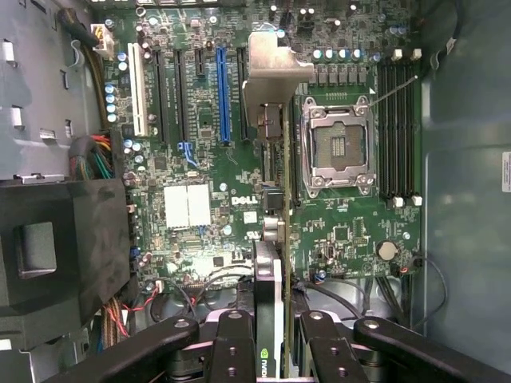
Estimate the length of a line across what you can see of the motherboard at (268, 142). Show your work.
Physical size ~ 30.8 cm
Endpoints: (120, 143), (419, 141)
Size in the image = sqrt((419 - 120)**2 + (143 - 141)**2) = 299 px
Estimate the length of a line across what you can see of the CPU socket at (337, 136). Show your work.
Physical size ~ 8.3 cm
Endpoints: (336, 106), (339, 186)
Size in the image = sqrt((339 - 336)**2 + (186 - 106)**2) = 80 px
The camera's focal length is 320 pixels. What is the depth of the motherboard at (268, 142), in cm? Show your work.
Distance from the camera = focal length * physical size / size in the image = 320 * 30.8 / 299 = 33.0 cm
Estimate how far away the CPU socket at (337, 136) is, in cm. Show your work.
Distance from the camera = focal length * physical size / size in the image = 320 * 8.3 / 80 = 33.2 cm
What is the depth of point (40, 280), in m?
0.188
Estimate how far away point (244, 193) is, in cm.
32.5
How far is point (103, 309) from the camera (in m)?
0.259
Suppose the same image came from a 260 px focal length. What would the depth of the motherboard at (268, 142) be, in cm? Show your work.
Distance from the camera = focal length * physical size / size in the image = 260 * 30.8 / 299 = 26.8 cm
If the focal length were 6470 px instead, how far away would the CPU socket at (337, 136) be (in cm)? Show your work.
Distance from the camera = focal length * physical size / size in the image = 6470 * 8.3 / 80 = 671.3 cm
